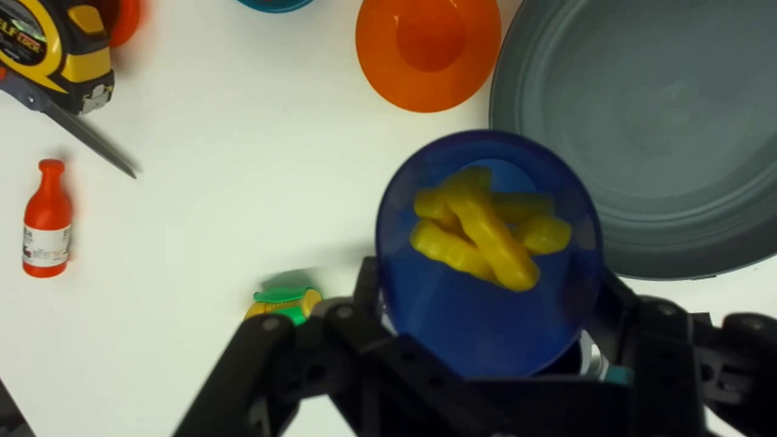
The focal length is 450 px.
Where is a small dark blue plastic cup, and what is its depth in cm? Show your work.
Location: (498, 331)
Edge pixels: (378, 257), (601, 250)
Size in pixels = sqrt((601 - 378)^2 + (257 - 250)^2) = 223 px
Physical size ≈ 7.2 cm
Distance from the camera = focal length * physical size / size in pixels = 450 * 7.2 / 223 = 14.5 cm
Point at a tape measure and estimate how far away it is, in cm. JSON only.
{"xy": [55, 53], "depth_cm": 28.0}
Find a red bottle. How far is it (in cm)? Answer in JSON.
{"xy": [50, 211], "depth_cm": 37.4}
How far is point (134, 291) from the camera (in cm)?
43.2
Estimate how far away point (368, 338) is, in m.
0.104
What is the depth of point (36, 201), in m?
0.368
